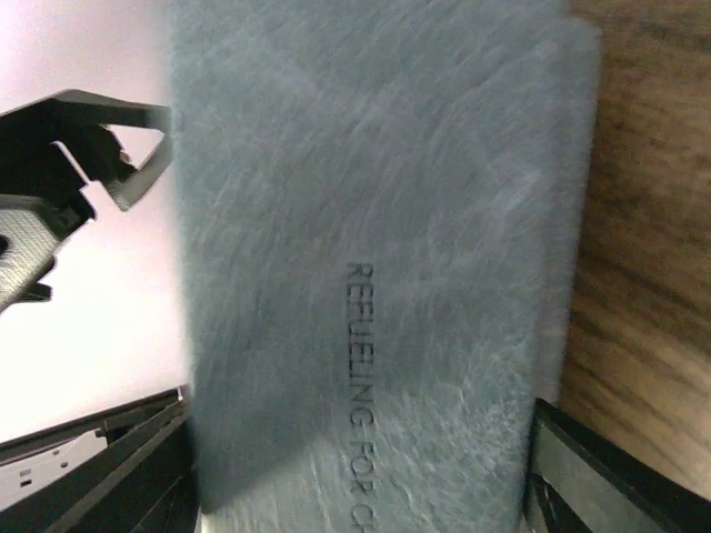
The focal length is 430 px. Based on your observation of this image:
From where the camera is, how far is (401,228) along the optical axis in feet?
0.26

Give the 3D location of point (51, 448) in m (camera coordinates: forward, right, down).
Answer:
(0.426, -0.300, 0.180)

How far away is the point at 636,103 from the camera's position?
0.311ft

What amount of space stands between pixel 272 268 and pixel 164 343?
0.78 metres

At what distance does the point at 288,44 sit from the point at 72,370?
0.81 metres

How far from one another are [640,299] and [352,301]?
0.237 feet

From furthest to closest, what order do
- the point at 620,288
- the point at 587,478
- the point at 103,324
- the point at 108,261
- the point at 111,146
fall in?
the point at 103,324
the point at 108,261
the point at 111,146
the point at 620,288
the point at 587,478

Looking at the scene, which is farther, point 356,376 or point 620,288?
point 620,288

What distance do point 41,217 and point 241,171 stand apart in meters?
0.10

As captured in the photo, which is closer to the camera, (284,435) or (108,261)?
(284,435)

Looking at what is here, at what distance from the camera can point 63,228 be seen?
0.456 ft

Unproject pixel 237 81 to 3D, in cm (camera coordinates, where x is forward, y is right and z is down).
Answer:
(7.9, -2.1, -3.4)

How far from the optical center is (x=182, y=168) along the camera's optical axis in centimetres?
8.0

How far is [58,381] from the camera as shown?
705mm

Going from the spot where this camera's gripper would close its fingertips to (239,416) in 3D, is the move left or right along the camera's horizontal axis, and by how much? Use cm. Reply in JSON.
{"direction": "left", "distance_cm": 2.3}

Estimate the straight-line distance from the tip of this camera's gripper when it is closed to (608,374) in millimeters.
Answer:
68

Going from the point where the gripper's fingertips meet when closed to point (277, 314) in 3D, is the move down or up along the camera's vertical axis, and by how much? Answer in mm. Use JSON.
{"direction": "up", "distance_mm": 25}

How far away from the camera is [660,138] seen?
0.09m

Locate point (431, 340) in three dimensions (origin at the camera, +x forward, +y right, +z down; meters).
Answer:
(0.082, 0.015, 0.014)

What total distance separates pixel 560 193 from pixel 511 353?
0.108 feet

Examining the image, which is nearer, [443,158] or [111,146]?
[443,158]

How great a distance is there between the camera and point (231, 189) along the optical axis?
8.0cm

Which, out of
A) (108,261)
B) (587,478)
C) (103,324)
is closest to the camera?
(587,478)

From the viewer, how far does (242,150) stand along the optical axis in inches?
3.13

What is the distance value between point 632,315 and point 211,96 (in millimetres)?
107

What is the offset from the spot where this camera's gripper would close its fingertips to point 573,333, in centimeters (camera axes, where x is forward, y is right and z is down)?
(2.4, 6.0, -1.6)

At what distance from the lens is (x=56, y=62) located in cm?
49.1
